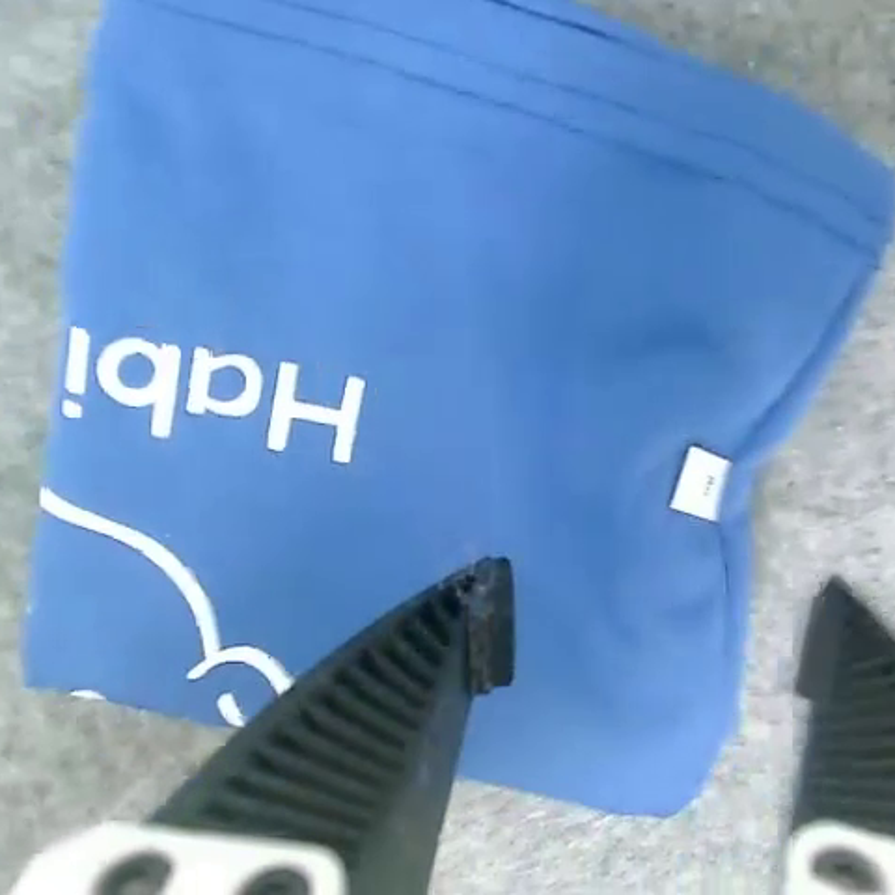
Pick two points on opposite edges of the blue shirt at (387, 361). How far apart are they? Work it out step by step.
True span ≈ 14.6 cm
Edges: (62, 291), (773, 446)
Span in pixels = √((773 − 62)² + (446 − 291)²) = 728 px
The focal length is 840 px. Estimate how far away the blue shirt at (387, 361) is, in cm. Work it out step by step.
Distance from the camera = focal length × true span / span in pixels = 840 × 14.6 / 728 = 16.8 cm
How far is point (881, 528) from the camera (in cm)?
21.6
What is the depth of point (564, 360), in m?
0.171
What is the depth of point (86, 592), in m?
0.176
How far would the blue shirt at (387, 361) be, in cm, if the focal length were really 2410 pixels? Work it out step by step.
Distance from the camera = focal length × true span / span in pixels = 2410 × 14.6 / 728 = 48.3 cm
